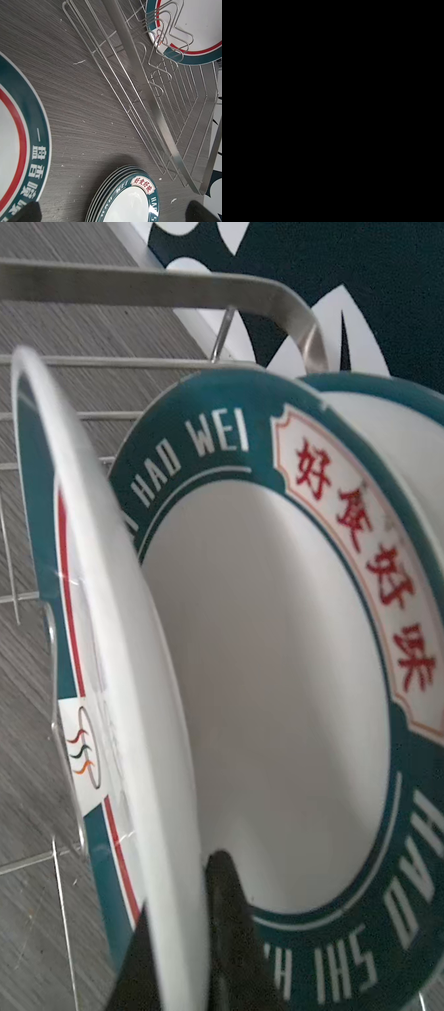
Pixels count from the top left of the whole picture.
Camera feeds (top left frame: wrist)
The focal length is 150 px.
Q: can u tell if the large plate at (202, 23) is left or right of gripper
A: right
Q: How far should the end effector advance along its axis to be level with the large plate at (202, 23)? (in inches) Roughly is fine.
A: 11 in
